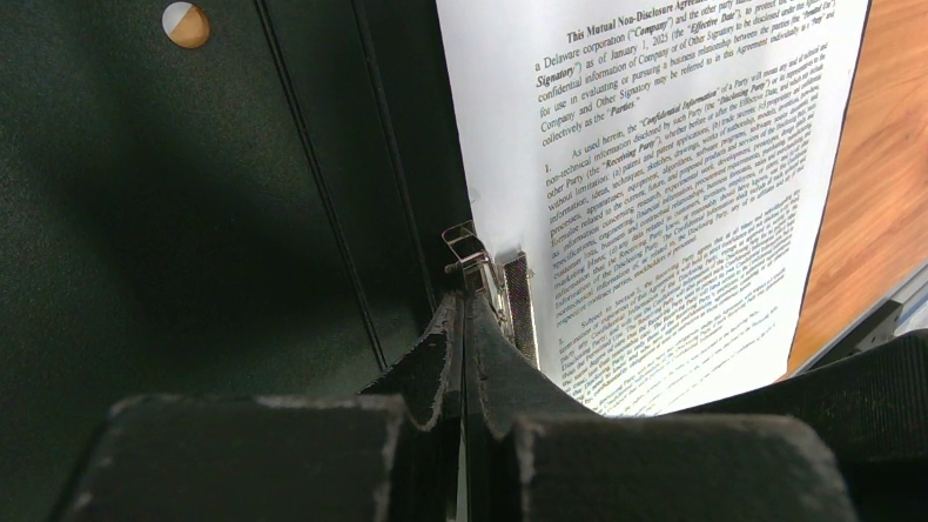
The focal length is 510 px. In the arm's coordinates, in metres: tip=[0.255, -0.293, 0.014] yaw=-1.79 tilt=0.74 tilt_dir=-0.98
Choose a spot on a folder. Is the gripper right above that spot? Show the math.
Folder: at (139, 265)
Spot straight below the gripper: (456, 298)
Offset right in the image ≈ -0.076 m
Offset up in the image ≈ 0.029 m
Image right, in the arm's axes = (cos(yaw), sin(yaw)) = (cos(-1.79), sin(-1.79)) = (-0.217, -0.976)
Image up, in the arm's axes = (-sin(yaw), cos(yaw)) = (0.976, -0.217)
Move = offset right × image right + offset up × image up = -0.076 × (-0.217, -0.976) + 0.029 × (0.976, -0.217) = (0.045, 0.068) m
Goal = tip + move = (0.255, -0.293) + (0.045, 0.068) = (0.300, -0.225) m
Distance to move = √(0.045² + 0.068²) = 0.082 m
Lined up (within 0.02 m)? 0.082 ≥ 0.02, so no
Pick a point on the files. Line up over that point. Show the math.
Files: at (666, 171)
Spot straight below the gripper: (456, 298)
Offset right in the image ≈ 0.092 m
Offset up in the image ≈ 0.029 m
Image right, in the arm's axes = (cos(yaw), sin(yaw)) = (cos(-1.79), sin(-1.79)) = (-0.217, -0.976)
Image up, in the arm's axes = (-sin(yaw), cos(yaw)) = (0.976, -0.217)
Move = offset right × image right + offset up × image up = 0.092 × (-0.217, -0.976) + 0.029 × (0.976, -0.217) = (0.008, -0.096) m
Goal = tip + move = (0.255, -0.293) + (0.008, -0.096) = (0.263, -0.389) m
Distance to move = √(0.008² + (-0.096)²) = 0.096 m
Already lined up (within 0.02 m)? 0.096 ≥ 0.02, so no
